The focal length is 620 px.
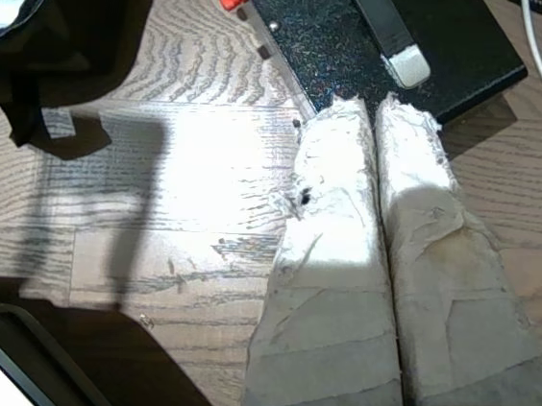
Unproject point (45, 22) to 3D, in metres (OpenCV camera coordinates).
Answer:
(-0.181, -0.146, 0.502)

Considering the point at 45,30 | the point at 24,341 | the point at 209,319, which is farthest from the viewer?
the point at 209,319

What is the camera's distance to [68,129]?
65.3cm

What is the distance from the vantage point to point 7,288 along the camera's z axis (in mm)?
650

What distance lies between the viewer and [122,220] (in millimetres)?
645

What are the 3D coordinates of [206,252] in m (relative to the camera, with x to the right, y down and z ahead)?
(-0.064, 0.050, 0.637)

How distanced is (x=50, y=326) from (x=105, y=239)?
101 millimetres

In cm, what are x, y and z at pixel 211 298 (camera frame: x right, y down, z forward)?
(-5.8, 9.6, 63.4)

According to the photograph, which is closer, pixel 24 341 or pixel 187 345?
pixel 24 341

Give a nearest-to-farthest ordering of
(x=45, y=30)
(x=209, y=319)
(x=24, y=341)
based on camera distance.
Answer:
(x=24, y=341), (x=45, y=30), (x=209, y=319)

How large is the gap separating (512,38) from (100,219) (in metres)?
0.466

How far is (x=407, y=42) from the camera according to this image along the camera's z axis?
47.5 centimetres

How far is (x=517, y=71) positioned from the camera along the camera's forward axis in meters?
0.472

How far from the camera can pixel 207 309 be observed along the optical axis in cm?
63.4

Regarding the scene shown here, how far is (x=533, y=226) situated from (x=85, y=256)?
0.454 meters

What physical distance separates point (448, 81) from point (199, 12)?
0.976ft

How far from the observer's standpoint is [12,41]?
0.501m

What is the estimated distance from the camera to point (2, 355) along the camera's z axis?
38.4 cm

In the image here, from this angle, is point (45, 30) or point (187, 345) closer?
point (45, 30)

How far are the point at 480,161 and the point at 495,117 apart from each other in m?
0.049

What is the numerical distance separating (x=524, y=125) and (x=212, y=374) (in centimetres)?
40.3

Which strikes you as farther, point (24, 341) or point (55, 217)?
point (55, 217)

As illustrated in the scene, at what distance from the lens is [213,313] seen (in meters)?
0.633
